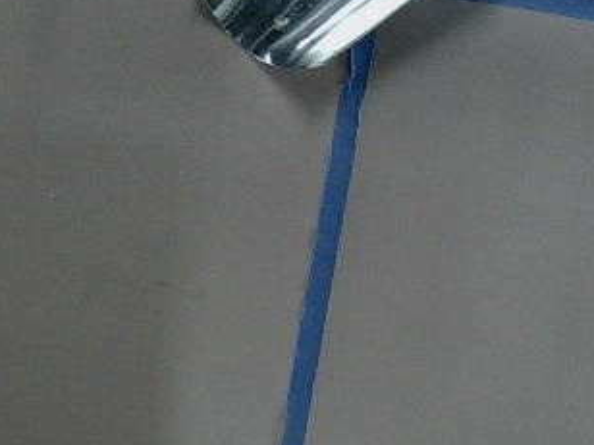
**Give me the range from the camera to the spot at pixel (409, 43). Report lengths in centimeters. Format: JSON**
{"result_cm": 36}

**Give me the range from the camera to the spot at pixel (375, 287). Report lengths in centimeters. Format: JSON**
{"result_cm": 36}

**Give me the range from the camera to the spot at pixel (458, 180). Report lengths in centimeters. Format: JSON**
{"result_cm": 36}

**Give me the range from the camera to the spot at pixel (62, 220). Report lengths in centimeters. Format: JSON**
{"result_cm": 36}

